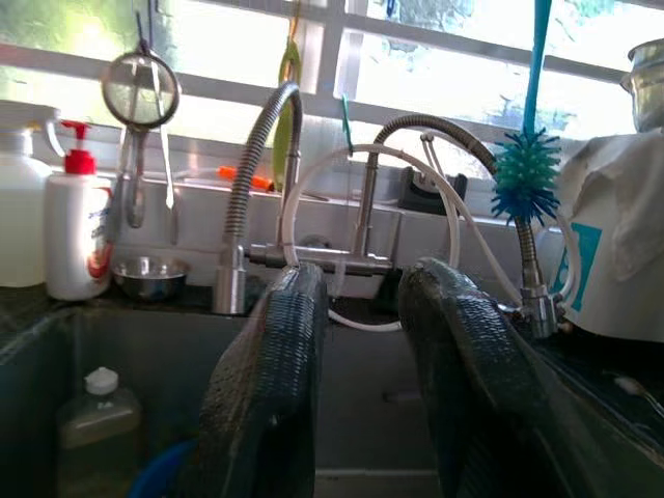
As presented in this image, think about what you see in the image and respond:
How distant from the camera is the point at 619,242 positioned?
448 mm

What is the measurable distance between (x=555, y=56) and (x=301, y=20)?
1.149ft

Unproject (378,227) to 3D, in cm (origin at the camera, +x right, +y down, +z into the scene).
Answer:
(5.6, -2.9, 53.2)

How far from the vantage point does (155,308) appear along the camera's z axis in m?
0.47

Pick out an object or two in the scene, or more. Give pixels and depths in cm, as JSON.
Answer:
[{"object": "red-pump bottle", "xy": [78, 233], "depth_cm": 42.9}]

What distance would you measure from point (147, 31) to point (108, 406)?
422 millimetres

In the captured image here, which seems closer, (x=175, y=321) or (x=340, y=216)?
(x=175, y=321)

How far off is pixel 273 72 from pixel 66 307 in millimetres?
360

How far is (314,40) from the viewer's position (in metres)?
0.51

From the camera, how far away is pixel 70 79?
1.542ft

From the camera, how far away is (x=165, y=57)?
1.609 feet

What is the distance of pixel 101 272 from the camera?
0.46 metres

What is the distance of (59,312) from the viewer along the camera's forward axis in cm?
42.6

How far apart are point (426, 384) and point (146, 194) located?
483 mm

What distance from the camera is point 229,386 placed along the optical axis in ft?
0.20

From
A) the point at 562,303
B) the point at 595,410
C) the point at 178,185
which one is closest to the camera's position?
the point at 595,410

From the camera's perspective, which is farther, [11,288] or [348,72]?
[348,72]

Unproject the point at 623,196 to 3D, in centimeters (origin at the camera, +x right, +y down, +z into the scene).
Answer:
(31.5, -5.9, 44.5)
